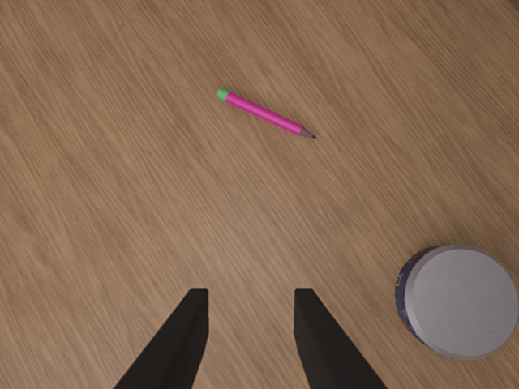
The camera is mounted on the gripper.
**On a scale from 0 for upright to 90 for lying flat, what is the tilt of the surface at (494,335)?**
90 degrees

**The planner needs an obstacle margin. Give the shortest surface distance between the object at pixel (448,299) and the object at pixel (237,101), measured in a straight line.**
0.128 m

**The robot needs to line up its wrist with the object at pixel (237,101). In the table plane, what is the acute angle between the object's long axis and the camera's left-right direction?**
27 degrees

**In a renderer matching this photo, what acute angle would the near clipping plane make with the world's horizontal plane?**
9 degrees

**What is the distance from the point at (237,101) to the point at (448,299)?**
0.234 m

